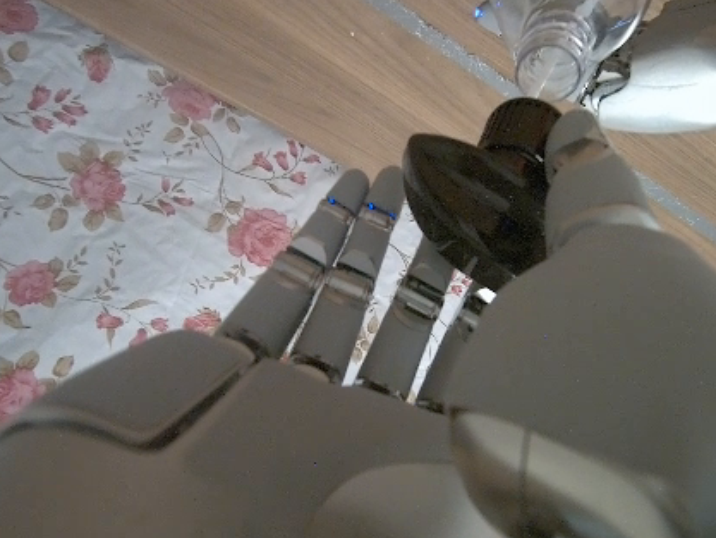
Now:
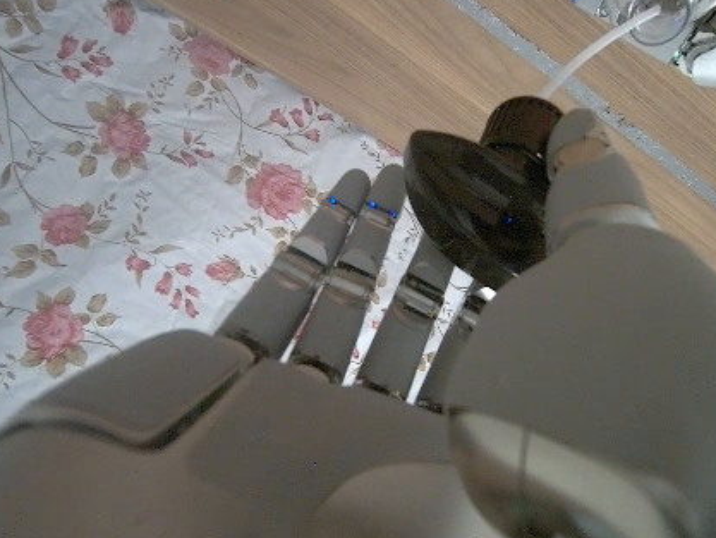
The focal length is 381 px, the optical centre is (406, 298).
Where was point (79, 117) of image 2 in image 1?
[50, 169]
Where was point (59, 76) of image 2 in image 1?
[29, 127]
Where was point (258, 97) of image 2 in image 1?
[240, 141]
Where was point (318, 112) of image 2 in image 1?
[304, 154]
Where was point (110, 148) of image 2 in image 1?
[82, 200]
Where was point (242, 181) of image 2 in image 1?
[223, 228]
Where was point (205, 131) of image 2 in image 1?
[184, 178]
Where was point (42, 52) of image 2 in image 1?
[11, 103]
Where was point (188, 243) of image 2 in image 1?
[164, 296]
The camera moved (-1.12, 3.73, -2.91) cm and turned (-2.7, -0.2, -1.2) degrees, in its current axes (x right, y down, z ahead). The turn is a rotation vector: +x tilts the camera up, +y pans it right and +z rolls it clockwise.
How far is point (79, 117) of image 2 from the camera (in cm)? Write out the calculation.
Match in image 1: (50, 169)
Lens distortion: small, but non-square pixels can throw off triangulation
Depth ≈ 48.0 cm
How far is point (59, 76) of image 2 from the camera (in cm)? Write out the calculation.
Match in image 1: (29, 127)
Lens distortion: small, but non-square pixels can throw off triangulation
Depth ≈ 47.4 cm
